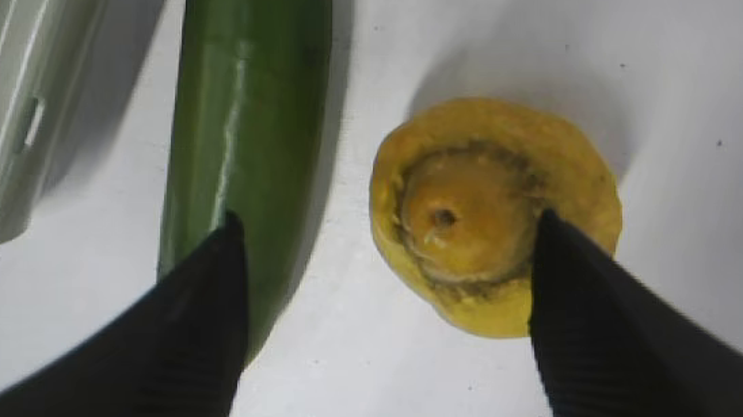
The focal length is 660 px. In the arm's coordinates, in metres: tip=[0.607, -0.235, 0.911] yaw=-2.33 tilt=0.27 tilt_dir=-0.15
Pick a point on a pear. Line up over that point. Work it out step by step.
Pear: at (494, 211)
Spot straight below the gripper: (404, 222)
Error right in the image ≈ 0.019 m
Error up in the image ≈ 0.003 m
Image right, in the arm's axes = (cos(yaw), sin(yaw)) = (cos(-2.33), sin(-2.33)) = (-0.688, -0.725)
Image up, in the arm's axes = (-sin(yaw), cos(yaw)) = (0.725, -0.688)
Move = error right × image right + error up × image up = 0.019 × (-0.688, -0.725) + 0.003 × (0.725, -0.688) = (-0.011, -0.016) m
Goal = tip + move = (0.607, -0.235) + (-0.011, -0.016) = (0.596, -0.251) m
Length of the move = √((-0.011)² + (-0.016)²) = 0.019 m
Lined up already (within 0.02 m)? 0.019 < 0.02, so yes
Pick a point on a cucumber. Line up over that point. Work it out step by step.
Cucumber: at (250, 72)
Spot straight below the gripper: (404, 222)
Error right in the image ≈ -0.051 m
Error up in the image ≈ 0.026 m
Image right, in the arm's axes = (cos(yaw), sin(yaw)) = (cos(-2.33), sin(-2.33)) = (-0.688, -0.725)
Image up, in the arm's axes = (-sin(yaw), cos(yaw)) = (0.725, -0.688)
Move = error right × image right + error up × image up = -0.051 × (-0.688, -0.725) + 0.026 × (0.725, -0.688) = (0.054, 0.019) m
Goal = tip + move = (0.607, -0.235) + (0.054, 0.019) = (0.661, -0.216) m
Length of the move = √(0.054² + 0.019²) = 0.057 m
Lined up already (within 0.02 m)? 0.057 ≥ 0.02, so no
